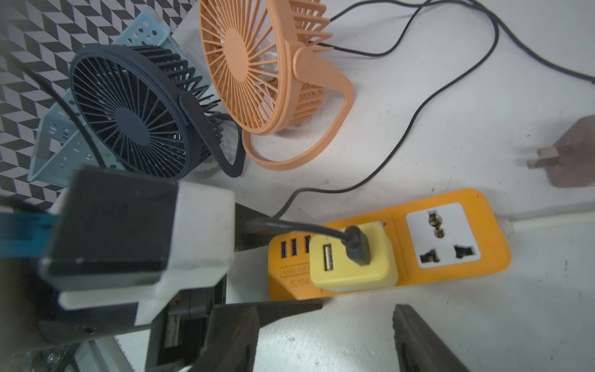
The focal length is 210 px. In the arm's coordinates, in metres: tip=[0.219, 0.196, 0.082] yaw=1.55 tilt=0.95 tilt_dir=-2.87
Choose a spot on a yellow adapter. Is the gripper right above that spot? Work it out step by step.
Yellow adapter: at (335, 273)
Going straight down, the gripper lands at: (352, 306)
Error right in the image ~ 0.004 m
Error up in the image ~ 0.018 m
Image right, in the arm's axes = (cos(yaw), sin(yaw)) = (cos(1.55), sin(1.55)) = (0.021, 1.000)
Image up, in the arm's axes = (-sin(yaw), cos(yaw)) = (-1.000, 0.021)
Move = error right * image right + error up * image up = 0.004 * (0.021, 1.000) + 0.018 * (-1.000, 0.021) = (-0.018, 0.004) m
New position = tip + move = (0.219, 0.196) + (-0.018, 0.004) = (0.201, 0.200) m
Distance to move = sqrt((-0.018)**2 + 0.004**2) = 0.018 m
Lined up (within 0.02 m)? 0.018 < 0.02, so yes
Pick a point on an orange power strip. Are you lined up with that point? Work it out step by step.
Orange power strip: at (290, 283)
Going straight down, the gripper lands at: (352, 306)
Error right in the image ~ -0.039 m
Error up in the image ~ 0.014 m
Image right, in the arm's axes = (cos(yaw), sin(yaw)) = (cos(1.55), sin(1.55)) = (0.021, 1.000)
Image up, in the arm's axes = (-sin(yaw), cos(yaw)) = (-1.000, 0.021)
Move = error right * image right + error up * image up = -0.039 * (0.021, 1.000) + 0.014 * (-1.000, 0.021) = (-0.015, -0.039) m
New position = tip + move = (0.219, 0.196) + (-0.015, -0.039) = (0.204, 0.157) m
Distance to move = sqrt((-0.015)**2 + (-0.039)**2) = 0.042 m
Lined up (within 0.02 m)? 0.042 >= 0.02, so no
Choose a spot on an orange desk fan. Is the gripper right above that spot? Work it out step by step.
Orange desk fan: at (271, 76)
Going straight down, the gripper lands at: (352, 306)
Error right in the image ~ -0.035 m
Error up in the image ~ 0.152 m
Image right, in the arm's axes = (cos(yaw), sin(yaw)) = (cos(1.55), sin(1.55)) = (0.021, 1.000)
Image up, in the arm's axes = (-sin(yaw), cos(yaw)) = (-1.000, 0.021)
Move = error right * image right + error up * image up = -0.035 * (0.021, 1.000) + 0.152 * (-1.000, 0.021) = (-0.153, -0.032) m
New position = tip + move = (0.219, 0.196) + (-0.153, -0.032) = (0.066, 0.164) m
Distance to move = sqrt((-0.153)**2 + (-0.032)**2) = 0.156 m
Lined up (within 0.02 m)? 0.156 >= 0.02, so no
